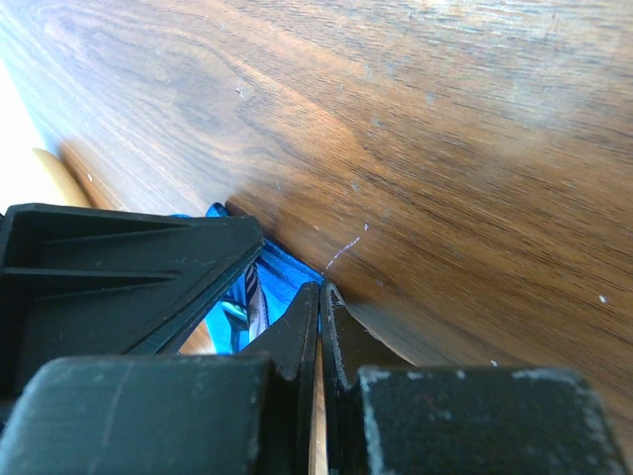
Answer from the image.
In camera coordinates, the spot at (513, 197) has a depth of 81mm.
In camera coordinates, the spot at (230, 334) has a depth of 231mm.
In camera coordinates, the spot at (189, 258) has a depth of 137mm.
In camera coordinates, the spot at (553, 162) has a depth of 72mm.
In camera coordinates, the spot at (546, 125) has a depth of 70mm.
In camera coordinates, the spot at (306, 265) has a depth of 155mm.
